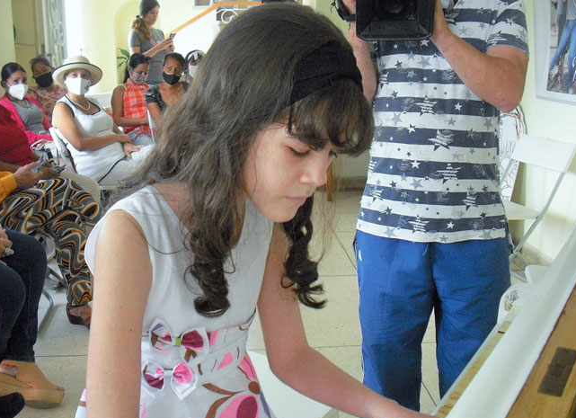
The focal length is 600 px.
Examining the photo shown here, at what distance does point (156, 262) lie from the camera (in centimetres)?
93

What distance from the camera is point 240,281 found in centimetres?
107

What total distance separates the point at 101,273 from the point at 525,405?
57cm

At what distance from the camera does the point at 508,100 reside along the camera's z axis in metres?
1.33

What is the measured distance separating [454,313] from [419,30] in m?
0.65

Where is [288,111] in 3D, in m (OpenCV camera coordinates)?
(0.00, -0.14, 0.87)

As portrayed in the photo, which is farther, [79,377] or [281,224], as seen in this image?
[79,377]

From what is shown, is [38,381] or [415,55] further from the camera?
[38,381]

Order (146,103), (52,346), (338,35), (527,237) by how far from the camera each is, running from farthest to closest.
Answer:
(146,103) → (527,237) → (52,346) → (338,35)

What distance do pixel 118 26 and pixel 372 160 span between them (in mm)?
10905

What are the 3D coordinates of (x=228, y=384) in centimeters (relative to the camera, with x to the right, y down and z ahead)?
(-10, 30, 103)

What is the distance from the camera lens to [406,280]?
141 cm

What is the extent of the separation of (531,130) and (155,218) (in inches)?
128

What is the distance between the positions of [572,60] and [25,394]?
3.05 m

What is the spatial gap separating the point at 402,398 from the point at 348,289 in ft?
6.08

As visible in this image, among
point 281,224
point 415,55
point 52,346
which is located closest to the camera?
point 281,224

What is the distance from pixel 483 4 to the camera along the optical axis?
1347 mm

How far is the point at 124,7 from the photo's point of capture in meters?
11.2

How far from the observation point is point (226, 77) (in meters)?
0.89

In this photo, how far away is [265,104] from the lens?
0.87m

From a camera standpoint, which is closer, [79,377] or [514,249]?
[79,377]

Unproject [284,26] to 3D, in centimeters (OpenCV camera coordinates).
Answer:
(-1, -27, 88)

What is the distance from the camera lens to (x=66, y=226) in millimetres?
2964
